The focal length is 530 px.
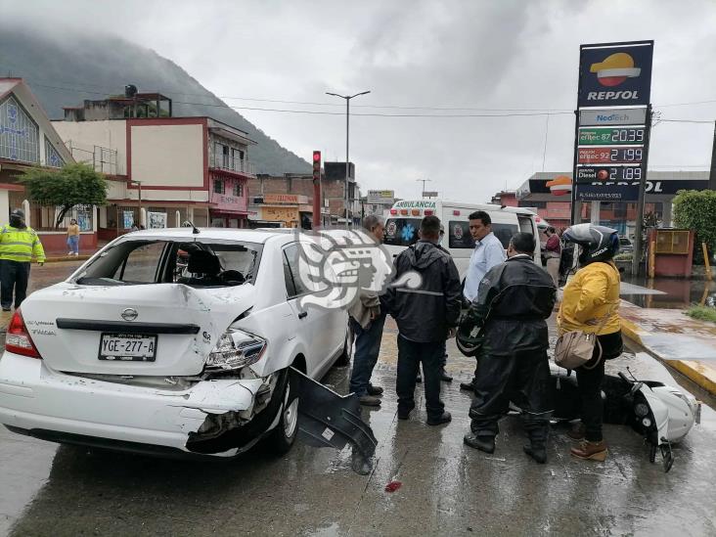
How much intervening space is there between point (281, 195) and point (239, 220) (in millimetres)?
10137

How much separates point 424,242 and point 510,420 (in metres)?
1.69

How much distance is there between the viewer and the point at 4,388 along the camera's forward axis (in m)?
3.06

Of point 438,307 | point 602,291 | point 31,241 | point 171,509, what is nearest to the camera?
point 171,509

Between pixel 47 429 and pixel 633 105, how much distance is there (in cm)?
1815

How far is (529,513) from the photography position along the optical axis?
10.1ft

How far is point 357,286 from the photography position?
4691 mm

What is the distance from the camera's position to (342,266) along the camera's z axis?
16.8ft

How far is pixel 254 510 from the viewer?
2.99m

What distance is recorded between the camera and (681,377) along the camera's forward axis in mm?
6148

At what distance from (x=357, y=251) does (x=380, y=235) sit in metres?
0.28

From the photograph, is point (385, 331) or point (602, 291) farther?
point (385, 331)

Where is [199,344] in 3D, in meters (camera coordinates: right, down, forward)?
(-0.89, 0.43, 2.98)

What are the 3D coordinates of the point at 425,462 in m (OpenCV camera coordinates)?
(0.46, 1.34, 3.69)

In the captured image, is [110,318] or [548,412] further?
[548,412]

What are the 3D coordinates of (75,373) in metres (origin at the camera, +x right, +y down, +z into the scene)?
(-1.62, 0.60, 3.06)

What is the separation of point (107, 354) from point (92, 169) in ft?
89.1

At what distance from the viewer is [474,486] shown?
3.37m

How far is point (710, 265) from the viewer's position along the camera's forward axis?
17.2 meters

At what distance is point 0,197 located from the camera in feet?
69.3

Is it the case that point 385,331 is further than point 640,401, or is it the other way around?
point 385,331

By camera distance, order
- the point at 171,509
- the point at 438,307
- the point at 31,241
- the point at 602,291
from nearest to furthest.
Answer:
1. the point at 171,509
2. the point at 602,291
3. the point at 438,307
4. the point at 31,241

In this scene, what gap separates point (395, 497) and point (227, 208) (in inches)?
1698
